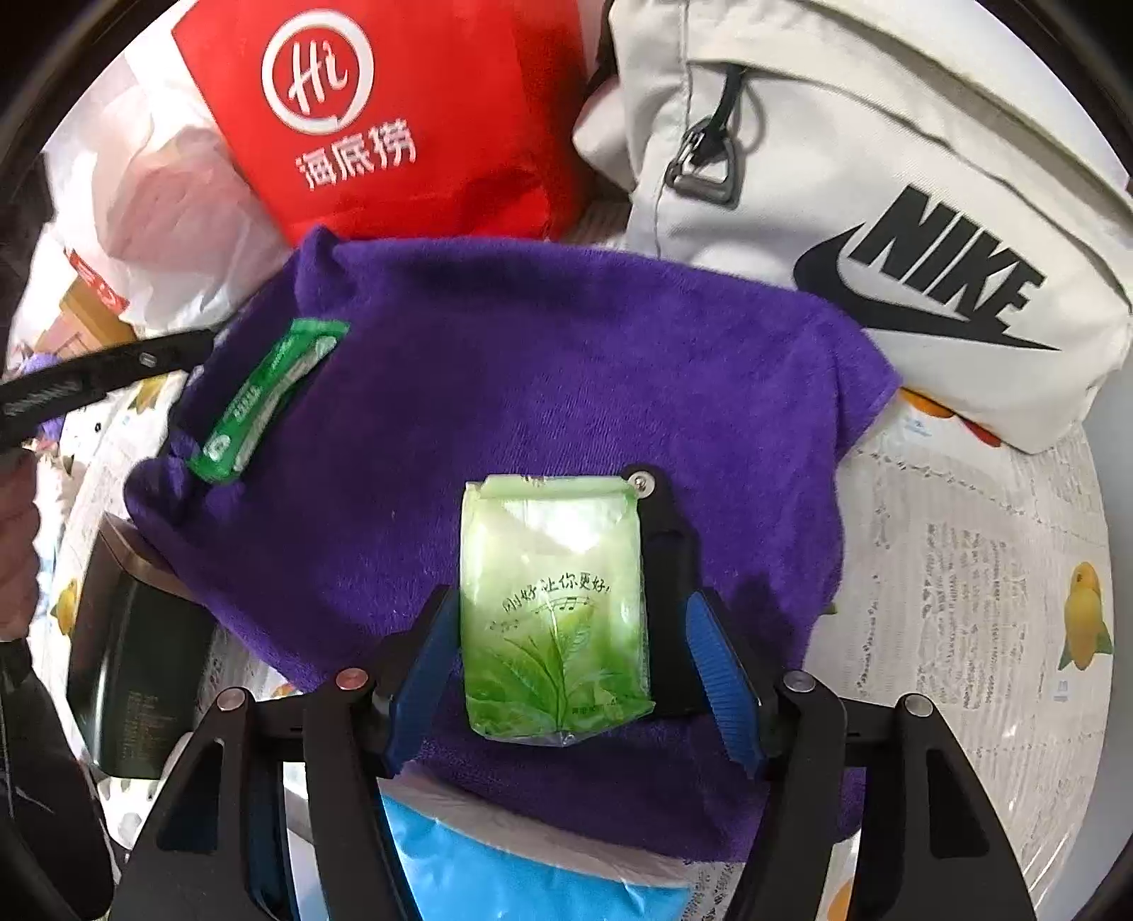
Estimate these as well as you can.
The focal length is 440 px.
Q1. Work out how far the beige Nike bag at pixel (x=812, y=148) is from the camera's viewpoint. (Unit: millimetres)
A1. 109 mm.

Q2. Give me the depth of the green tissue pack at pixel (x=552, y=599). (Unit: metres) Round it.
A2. 0.11 m.

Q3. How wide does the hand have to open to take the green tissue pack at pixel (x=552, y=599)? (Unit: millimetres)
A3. 48 mm.

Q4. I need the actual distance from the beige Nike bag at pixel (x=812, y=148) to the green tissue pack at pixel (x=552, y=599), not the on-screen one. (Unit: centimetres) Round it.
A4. 18 cm.

